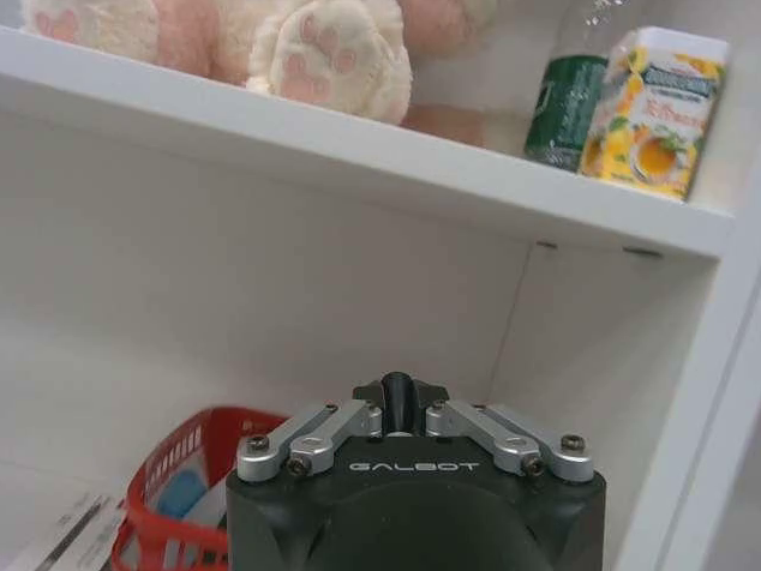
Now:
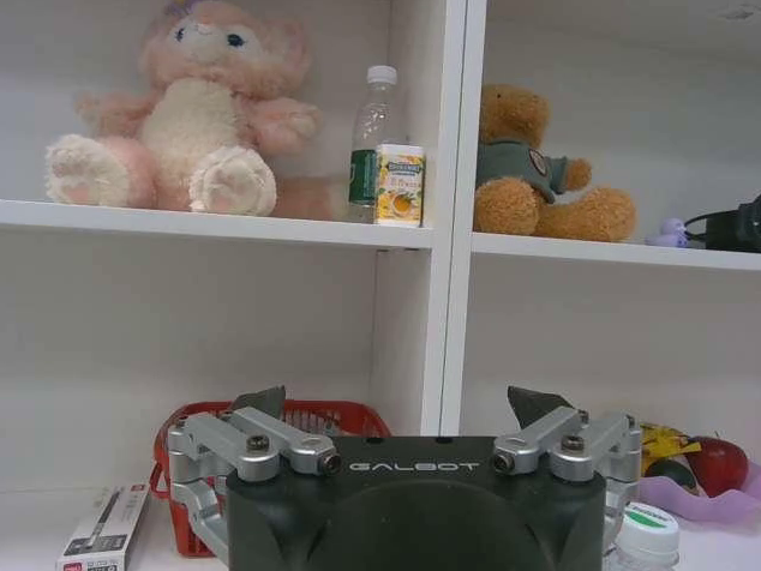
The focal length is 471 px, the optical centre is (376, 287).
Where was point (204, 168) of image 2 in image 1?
[285, 12]
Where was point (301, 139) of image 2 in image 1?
[467, 23]
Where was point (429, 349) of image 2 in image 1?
[658, 467]
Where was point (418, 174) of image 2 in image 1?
[706, 101]
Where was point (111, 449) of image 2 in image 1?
[112, 436]
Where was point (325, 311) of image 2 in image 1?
[435, 317]
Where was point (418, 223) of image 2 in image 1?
[681, 201]
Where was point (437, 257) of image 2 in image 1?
[727, 278]
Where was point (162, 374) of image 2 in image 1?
[194, 355]
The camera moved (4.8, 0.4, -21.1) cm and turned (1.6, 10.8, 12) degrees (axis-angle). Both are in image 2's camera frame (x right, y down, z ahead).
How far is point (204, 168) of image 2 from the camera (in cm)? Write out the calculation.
Same point in image 1: (285, 12)
Lens distortion: small
With the camera's turn undone = (285, 12) rotated by (-1.6, -10.8, -12) degrees = (133, 47)
Parallax in y = 47 - 168 = -121 px
Pixels from centre = 47 - 287 = -240 px
Depth = (focal length × move down - pixels from centre × move ahead) / parallax = (471 × 0.4 - (-240) × (-21.1)) / (-121) = (188.4 - 5064) / (-121) = -4875.6 / (-121) = 40.3 cm
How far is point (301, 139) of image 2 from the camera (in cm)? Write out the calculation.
Same point in image 1: (467, 23)
Lens distortion: small
With the camera's turn undone = (467, 23) rotated by (-1.6, -10.8, -12) degrees = (323, 38)
Parallax in y = 38 - 139 = -101 px
Pixels from centre = 38 - 287 = -249 px
Depth = (focal length × move down - pixels from centre × move ahead) / parallax = (471 × 0.4 - (-249) × (-21.1)) / (-101) = (188.4 - 5253.9) / (-101) = -5065.5 / (-101) = 50.2 cm
